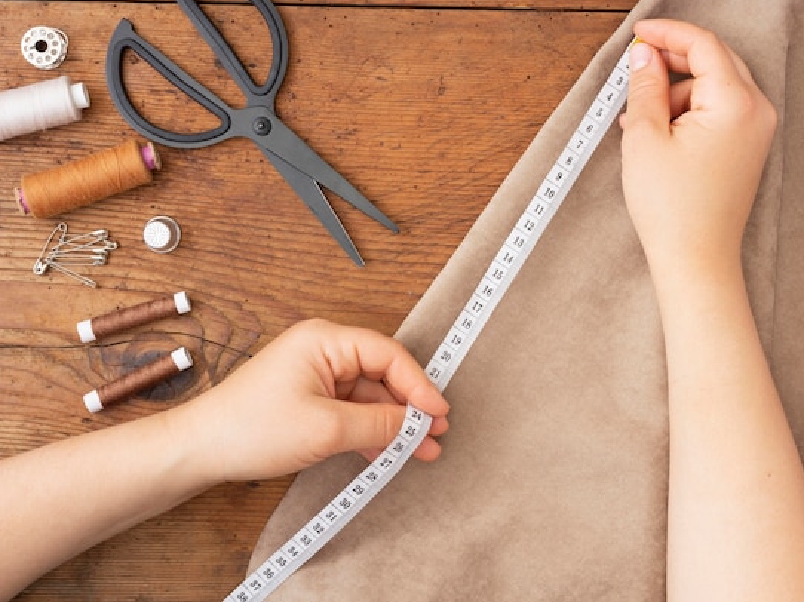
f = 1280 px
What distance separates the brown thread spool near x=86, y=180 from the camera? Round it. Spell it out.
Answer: Sixty-five centimetres.
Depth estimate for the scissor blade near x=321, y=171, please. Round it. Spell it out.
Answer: Sixty-six centimetres.
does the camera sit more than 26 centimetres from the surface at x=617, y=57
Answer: Yes.
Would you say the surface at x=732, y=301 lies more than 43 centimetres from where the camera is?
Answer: Yes.
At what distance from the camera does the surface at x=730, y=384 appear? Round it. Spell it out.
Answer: Fifty-nine centimetres.
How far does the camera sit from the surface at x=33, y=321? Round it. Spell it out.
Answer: Sixty-seven centimetres.
